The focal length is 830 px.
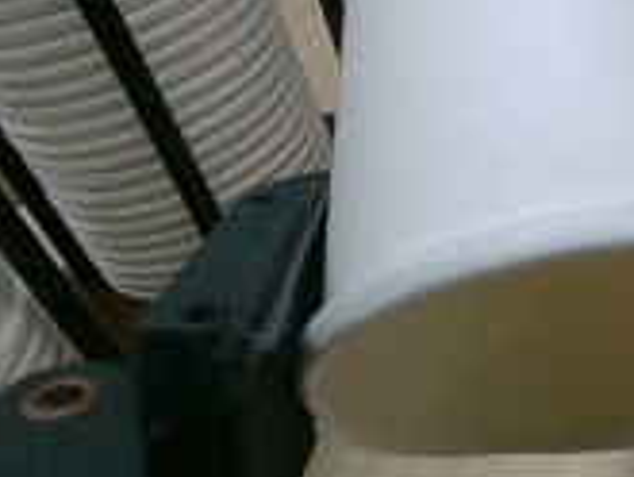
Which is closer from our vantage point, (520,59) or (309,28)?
(520,59)

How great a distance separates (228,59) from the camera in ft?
0.671

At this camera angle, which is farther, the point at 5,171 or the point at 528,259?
the point at 5,171

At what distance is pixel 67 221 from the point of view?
0.234 meters

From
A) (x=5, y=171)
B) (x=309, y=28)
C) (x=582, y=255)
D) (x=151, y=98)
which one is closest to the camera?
(x=582, y=255)

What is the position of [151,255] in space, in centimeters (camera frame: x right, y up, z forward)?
(-4.0, -0.4, 22.8)

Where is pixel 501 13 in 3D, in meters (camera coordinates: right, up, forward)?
(0.016, 0.019, 0.069)

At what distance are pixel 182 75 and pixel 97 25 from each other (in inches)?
1.24

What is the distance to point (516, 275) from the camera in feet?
0.197

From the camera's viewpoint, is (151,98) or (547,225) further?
(151,98)

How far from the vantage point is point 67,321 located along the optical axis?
17.9 centimetres

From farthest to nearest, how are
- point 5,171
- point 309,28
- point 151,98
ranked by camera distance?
point 309,28 → point 5,171 → point 151,98

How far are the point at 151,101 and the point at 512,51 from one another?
0.411 feet

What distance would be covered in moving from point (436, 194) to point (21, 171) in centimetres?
18.7

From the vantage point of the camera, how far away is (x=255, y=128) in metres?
0.216

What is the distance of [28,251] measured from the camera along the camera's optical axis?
0.169 metres

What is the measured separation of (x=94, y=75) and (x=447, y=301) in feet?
0.485

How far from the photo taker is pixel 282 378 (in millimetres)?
76

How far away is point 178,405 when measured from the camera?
2.91 inches

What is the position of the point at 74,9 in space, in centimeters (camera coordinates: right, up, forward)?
(-4.9, 4.8, 18.5)

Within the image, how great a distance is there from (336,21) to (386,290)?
175 millimetres

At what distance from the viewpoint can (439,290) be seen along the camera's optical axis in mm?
63
